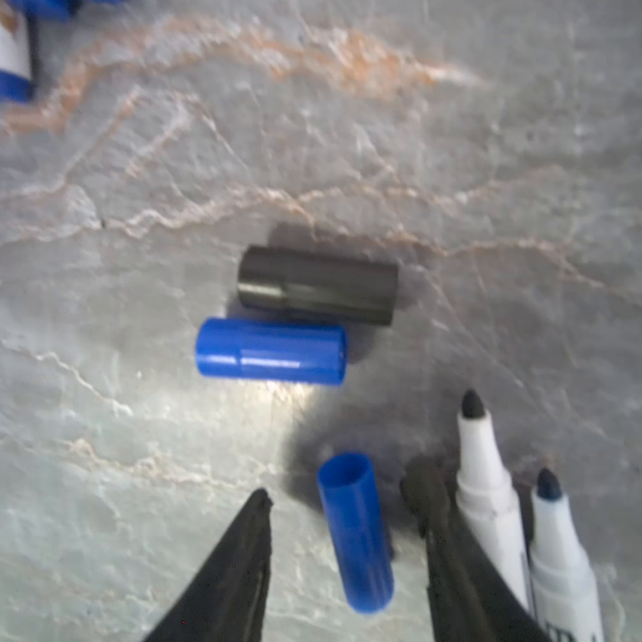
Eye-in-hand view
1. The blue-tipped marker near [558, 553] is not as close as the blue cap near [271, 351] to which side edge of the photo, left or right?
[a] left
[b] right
a
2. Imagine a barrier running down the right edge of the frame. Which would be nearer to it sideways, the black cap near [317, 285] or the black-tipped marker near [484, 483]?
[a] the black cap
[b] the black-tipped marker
b
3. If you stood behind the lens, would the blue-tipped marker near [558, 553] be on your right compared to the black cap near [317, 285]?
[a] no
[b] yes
b
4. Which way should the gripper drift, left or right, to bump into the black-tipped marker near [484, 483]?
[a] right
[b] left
a
